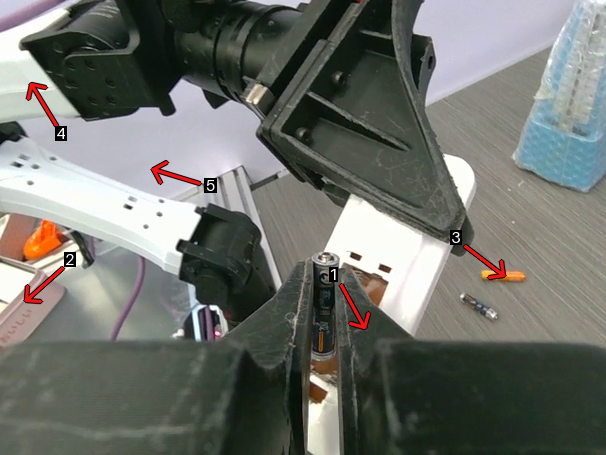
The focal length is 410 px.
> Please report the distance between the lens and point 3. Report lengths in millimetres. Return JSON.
{"answer_mm": 425}
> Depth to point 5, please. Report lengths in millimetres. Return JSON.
{"answer_mm": 715}
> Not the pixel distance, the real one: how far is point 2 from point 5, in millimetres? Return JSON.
{"answer_mm": 272}
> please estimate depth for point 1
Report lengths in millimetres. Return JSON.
{"answer_mm": 87}
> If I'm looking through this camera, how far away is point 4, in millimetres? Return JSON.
{"answer_mm": 281}
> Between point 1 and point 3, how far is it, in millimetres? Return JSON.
{"answer_mm": 395}
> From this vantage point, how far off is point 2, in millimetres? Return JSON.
{"answer_mm": 626}
